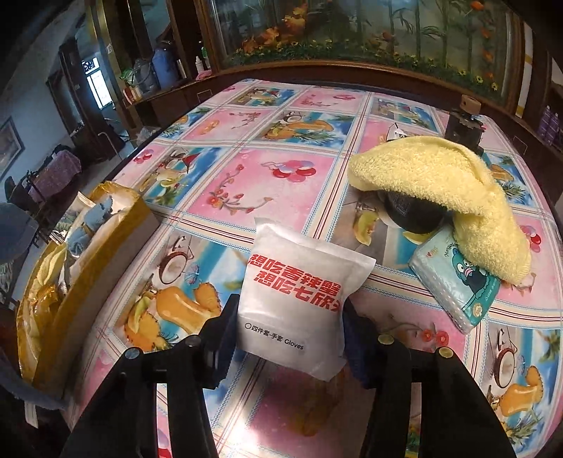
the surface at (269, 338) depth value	10 cm
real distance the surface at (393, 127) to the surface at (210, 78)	135 cm
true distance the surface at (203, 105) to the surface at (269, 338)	50 cm
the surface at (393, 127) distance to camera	25 cm
